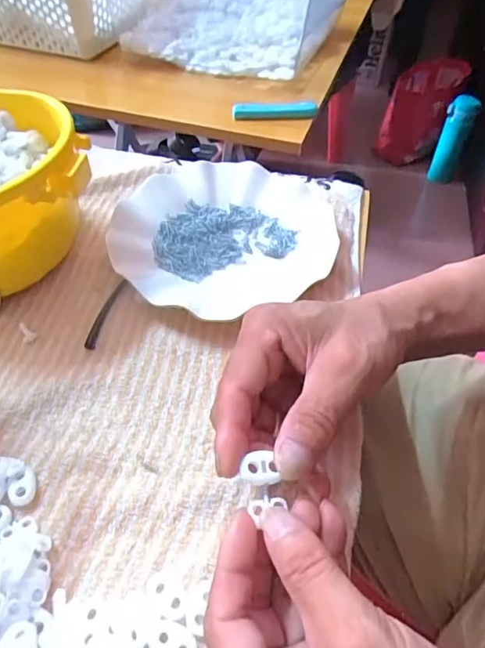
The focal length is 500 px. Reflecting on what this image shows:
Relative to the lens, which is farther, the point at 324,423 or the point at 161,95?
the point at 161,95

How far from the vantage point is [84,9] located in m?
0.609

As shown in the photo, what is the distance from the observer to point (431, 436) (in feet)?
1.309

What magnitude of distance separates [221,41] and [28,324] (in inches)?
21.30

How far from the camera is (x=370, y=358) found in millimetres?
249

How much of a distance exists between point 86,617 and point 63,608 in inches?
0.50

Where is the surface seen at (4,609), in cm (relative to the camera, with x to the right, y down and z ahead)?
(-11.1, 13.2, 23.9)

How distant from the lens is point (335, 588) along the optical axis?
0.657 ft

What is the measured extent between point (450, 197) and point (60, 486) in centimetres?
133.7

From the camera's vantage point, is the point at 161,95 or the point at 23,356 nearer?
the point at 23,356

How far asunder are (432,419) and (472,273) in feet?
0.445

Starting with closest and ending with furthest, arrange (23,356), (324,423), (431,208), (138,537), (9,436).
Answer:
(324,423)
(138,537)
(9,436)
(23,356)
(431,208)

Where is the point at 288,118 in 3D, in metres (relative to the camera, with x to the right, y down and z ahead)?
(0.054, -0.243, 0.580)

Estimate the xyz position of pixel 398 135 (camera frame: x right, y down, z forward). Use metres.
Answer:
(0.425, -0.516, 1.362)

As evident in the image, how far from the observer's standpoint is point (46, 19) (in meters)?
0.632

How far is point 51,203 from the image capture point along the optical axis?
0.321 metres

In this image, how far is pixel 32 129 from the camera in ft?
1.297

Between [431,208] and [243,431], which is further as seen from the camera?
[431,208]

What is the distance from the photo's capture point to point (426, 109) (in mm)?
1330

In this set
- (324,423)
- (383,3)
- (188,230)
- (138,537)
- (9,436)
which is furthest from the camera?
(383,3)

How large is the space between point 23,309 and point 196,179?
19.5 cm

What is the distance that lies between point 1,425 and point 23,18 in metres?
0.607

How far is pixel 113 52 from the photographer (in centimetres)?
65.9
